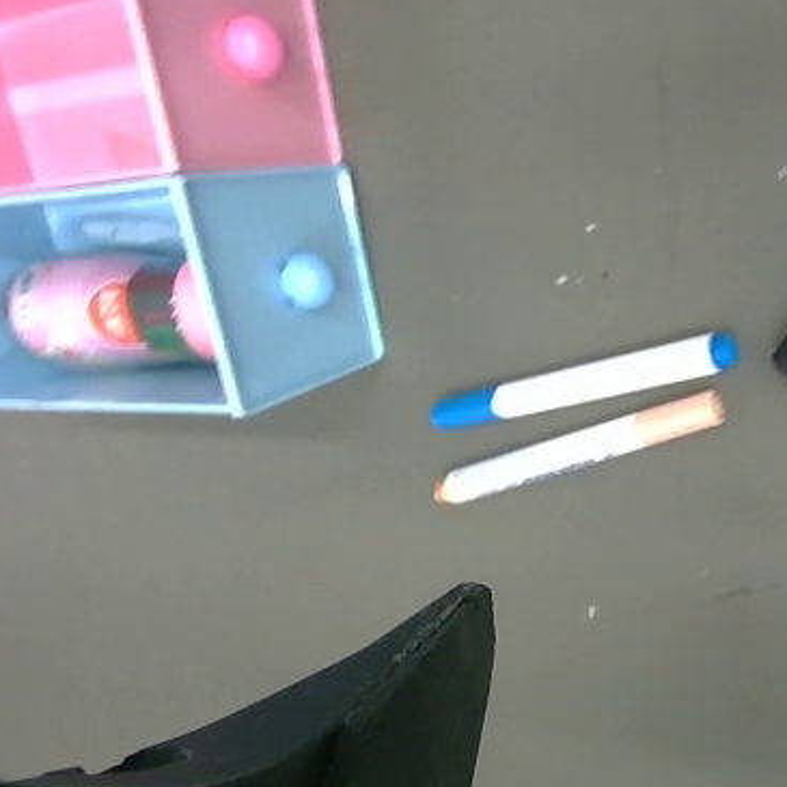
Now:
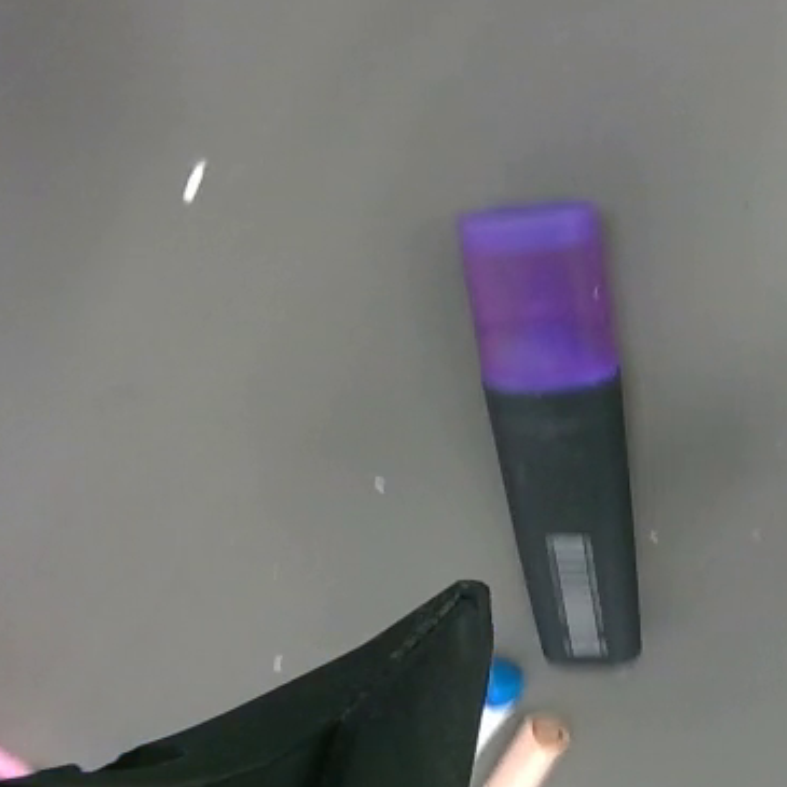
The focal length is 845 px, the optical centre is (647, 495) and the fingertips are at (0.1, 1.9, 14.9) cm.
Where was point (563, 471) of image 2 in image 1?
out of view
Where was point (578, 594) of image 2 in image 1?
out of view
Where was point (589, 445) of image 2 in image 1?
out of view
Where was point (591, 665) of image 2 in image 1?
out of view
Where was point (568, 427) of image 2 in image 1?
out of view
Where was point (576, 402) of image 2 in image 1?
out of view
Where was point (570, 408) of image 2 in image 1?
out of view
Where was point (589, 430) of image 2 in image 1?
out of view
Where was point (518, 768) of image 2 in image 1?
[677, 412]
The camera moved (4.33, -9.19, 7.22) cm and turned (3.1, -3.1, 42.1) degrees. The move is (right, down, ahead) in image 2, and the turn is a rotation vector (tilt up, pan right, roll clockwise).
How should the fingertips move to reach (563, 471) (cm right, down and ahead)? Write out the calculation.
In image 1: out of view, so can't triangulate
Depth: about 16.9 cm
Right of the camera = (x - centre x) * depth / focal length = (563 - 647) * 16.9 / 845 = -1.7 cm
Down from the camera = (y - centre y) * depth / focal length = (471 - 495) * 16.9 / 845 = -0.5 cm
Offset = (right, down, depth) - fingertips = (-1.7, -0.5, 16.9) - (0.1, 1.9, 14.9) = (-1.8, -2.4, 2.0) cm
If I closed now, would that point be between the fingertips? no
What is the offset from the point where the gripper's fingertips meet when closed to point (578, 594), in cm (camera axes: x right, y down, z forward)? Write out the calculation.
In image 1: out of view, so can't triangulate
Depth: about 18.7 cm
Right of the camera = (x - centre x) * depth / focal length = (578 - 647) * 18.7 / 845 = -1.5 cm
Down from the camera = (y - centre y) * depth / focal length = (594 - 495) * 18.7 / 845 = 2.2 cm
Offset = (right, down, depth) - fingertips = (-1.5, 2.2, 18.7) - (0.1, 1.9, 14.9) = (-1.6, 0.3, 3.8) cm
If I closed now, would that point be between the fingertips? no
